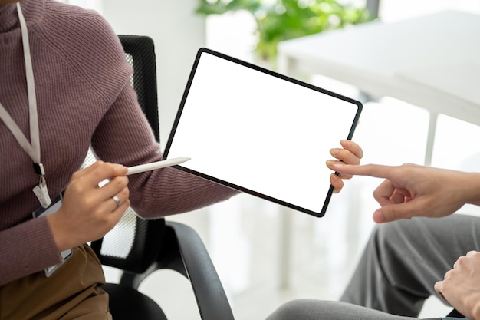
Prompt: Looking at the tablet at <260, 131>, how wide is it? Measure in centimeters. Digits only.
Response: 24.1

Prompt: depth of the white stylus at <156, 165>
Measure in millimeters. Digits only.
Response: 1217

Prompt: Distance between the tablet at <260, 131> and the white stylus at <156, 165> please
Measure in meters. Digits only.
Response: 0.204

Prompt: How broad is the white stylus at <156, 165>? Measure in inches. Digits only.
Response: 0.3

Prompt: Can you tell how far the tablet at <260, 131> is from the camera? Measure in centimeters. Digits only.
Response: 135.0

